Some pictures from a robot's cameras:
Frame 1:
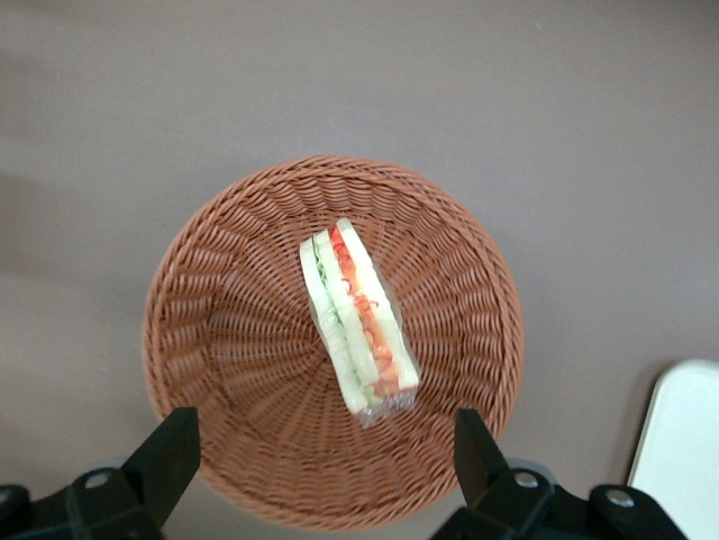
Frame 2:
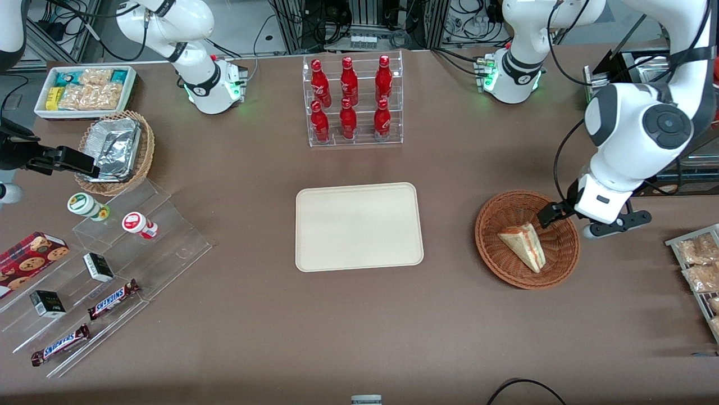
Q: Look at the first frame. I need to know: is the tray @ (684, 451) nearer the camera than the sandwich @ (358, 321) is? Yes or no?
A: No
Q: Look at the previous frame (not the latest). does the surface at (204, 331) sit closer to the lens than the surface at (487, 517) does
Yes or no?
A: No
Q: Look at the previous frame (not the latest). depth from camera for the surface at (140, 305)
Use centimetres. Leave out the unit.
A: 38.4
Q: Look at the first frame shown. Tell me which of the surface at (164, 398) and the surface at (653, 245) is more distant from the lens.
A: surface at (653, 245)
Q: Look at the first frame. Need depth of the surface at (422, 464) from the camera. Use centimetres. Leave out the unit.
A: 35.9
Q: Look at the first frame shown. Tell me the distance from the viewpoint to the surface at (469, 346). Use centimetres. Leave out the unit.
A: 37.3
